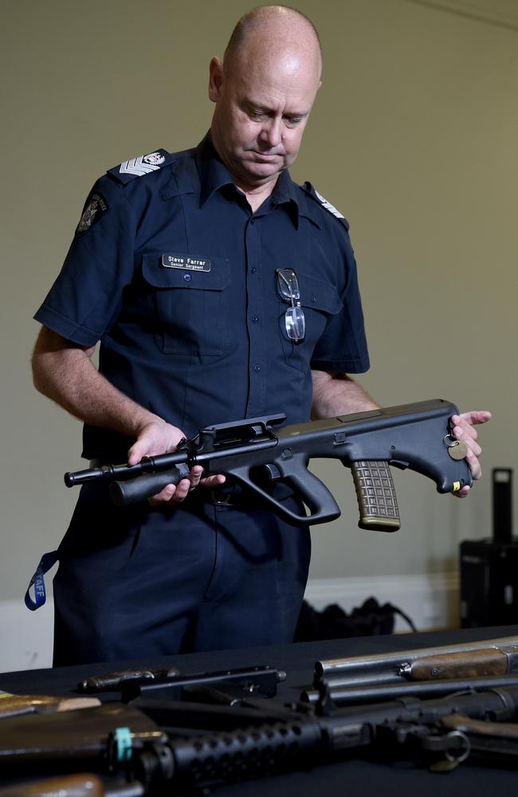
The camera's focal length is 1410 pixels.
> quick q: the dark bag on floor seen at [346, 622] under 5 m from the cam? Return a boolean.
True
> Out of pixel [115, 535] and pixel [504, 176], which is closer in? Answer in a sentence.
Pixel [115, 535] is closer to the camera.
> Of the two, the dark trousers seen at [174, 580] and pixel [488, 288], which one is farther back? Answer in a sentence.
Pixel [488, 288] is farther.
